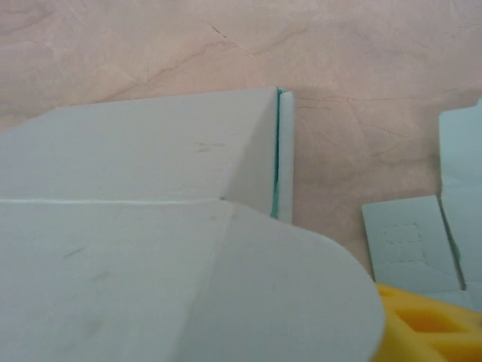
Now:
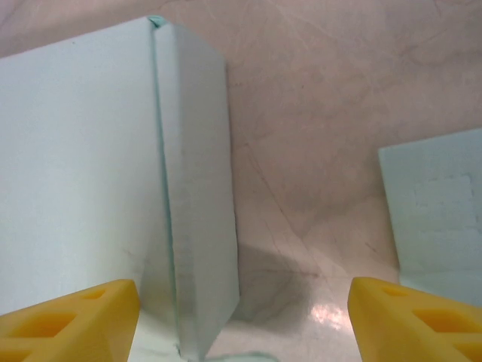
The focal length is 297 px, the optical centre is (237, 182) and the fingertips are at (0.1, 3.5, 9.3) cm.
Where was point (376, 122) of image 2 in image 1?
[358, 192]
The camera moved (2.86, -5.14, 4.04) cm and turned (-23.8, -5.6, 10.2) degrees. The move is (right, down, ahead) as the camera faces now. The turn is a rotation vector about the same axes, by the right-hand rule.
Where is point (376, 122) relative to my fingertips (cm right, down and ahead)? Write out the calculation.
Match in image 1: (358, 192)
Lens distortion: small
Without the rotation = (358, 192) rotated by (23.8, 5.6, -10.2) degrees = (395, 32)
Parallax in y = 32 − 122 = -90 px
Pixels from centre = 32 − 182 = -150 px
Depth = (focal length × move down − pixels from centre × move ahead) / parallax = (297 × (-5.14) − (-150) × 4.04) / (-90) = (-1526.58 − (-606)) / (-90) = -920.58 / (-90) = 10.2 cm
Right of the camera = (x − centre x) × depth / focal length = (376 − 237) × 10.2 / 297 = 4.8 cm
Down from the camera = (y − centre y) × depth / focal length = (122 − 182) × 10.2 / 297 = -2.1 cm
From the fingertips = (right, down, depth) − fingertips = (4.8, -2.1, 10.2) − (0.1, 3.5, 9.3) = (4.7, -5.6, 0.9) cm
Would the fingertips close on that exact spot? no
